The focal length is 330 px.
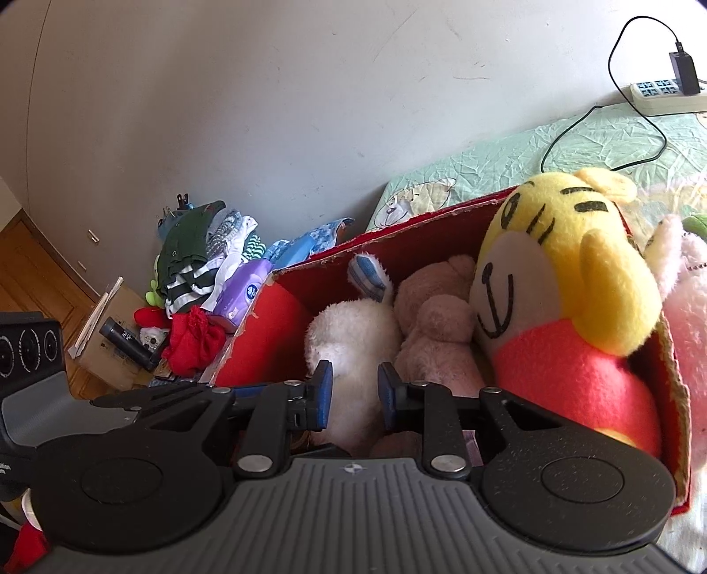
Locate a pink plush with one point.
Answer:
(685, 318)

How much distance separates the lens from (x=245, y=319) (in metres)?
0.28

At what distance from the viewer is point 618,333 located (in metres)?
0.08

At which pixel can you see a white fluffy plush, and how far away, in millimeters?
[349, 335], 206 millimeters

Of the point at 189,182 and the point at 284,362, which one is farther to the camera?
the point at 189,182

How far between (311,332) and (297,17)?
576 mm

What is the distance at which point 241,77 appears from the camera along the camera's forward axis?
0.57 metres

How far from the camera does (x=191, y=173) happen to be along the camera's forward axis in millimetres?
810

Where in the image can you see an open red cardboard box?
(265,335)

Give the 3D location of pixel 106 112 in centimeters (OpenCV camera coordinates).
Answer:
(-77.5, -54.1, 69.7)

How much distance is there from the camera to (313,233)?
711mm

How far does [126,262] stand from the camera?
1345mm

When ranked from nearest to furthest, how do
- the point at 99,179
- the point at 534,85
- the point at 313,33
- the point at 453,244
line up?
the point at 453,244, the point at 534,85, the point at 313,33, the point at 99,179

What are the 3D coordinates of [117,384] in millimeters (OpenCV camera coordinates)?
(-841, 349, 908)

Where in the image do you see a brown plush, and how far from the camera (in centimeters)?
(437,326), 15.9 centimeters

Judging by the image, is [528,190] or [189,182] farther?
[189,182]

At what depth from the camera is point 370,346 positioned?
0.20 metres

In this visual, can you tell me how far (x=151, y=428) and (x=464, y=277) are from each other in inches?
7.22

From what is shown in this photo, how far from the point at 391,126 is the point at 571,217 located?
55.2 cm

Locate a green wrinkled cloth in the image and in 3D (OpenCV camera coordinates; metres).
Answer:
(508, 163), at (0.242, -0.194, 0.455)

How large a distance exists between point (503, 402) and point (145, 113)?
1003 millimetres

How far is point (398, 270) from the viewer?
25.4 cm
